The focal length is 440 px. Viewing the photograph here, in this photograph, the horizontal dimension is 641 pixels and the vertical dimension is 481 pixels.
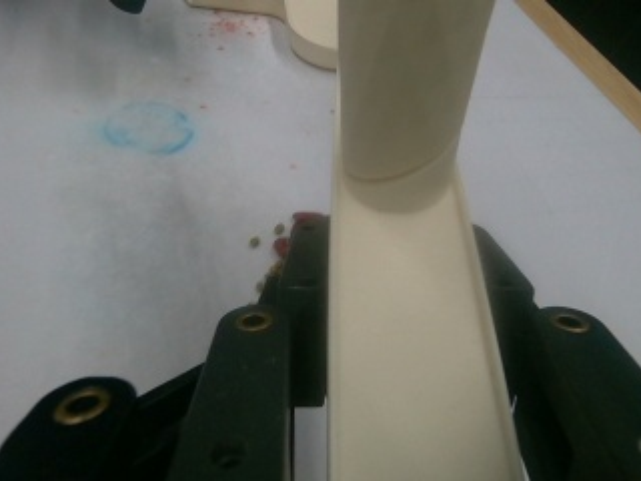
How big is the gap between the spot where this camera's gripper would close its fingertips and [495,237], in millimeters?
168

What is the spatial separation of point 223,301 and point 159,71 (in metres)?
0.178

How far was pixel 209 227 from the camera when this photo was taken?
22.6 cm

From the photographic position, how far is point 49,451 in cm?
5.4

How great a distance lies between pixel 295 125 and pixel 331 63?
0.072m

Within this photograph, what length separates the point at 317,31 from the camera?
35.1 cm

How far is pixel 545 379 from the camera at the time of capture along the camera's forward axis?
2.45 inches

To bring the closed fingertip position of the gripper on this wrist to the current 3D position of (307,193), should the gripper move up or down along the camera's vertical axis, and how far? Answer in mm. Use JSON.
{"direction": "up", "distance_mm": 33}

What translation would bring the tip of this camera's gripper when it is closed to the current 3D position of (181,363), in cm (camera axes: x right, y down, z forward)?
(-7.4, 4.4, 7.1)

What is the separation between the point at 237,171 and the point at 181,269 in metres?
0.071

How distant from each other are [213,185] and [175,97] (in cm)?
7.9

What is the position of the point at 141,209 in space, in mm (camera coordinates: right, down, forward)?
(-90, -16, 226)

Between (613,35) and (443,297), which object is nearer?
(443,297)

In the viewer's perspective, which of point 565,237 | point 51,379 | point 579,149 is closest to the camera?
point 51,379

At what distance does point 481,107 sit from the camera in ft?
1.105

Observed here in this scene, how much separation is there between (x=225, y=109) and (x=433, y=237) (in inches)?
8.98

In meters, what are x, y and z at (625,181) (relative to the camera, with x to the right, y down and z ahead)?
(0.231, -0.045, 0.312)

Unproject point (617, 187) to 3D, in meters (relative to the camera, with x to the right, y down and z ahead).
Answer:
(0.220, -0.039, 0.305)

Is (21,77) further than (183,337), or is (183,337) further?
(21,77)

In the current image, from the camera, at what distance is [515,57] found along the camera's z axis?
39.7 centimetres

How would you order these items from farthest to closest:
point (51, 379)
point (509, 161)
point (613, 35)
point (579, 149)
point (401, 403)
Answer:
point (613, 35) → point (579, 149) → point (509, 161) → point (51, 379) → point (401, 403)

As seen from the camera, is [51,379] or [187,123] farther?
[187,123]

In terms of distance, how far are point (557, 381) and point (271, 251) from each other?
175 millimetres

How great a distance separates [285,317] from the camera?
0.074 meters

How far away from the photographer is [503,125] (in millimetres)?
327

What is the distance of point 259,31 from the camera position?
0.343m

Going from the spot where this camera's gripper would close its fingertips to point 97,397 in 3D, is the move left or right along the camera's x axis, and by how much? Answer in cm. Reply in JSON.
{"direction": "left", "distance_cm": 4.8}
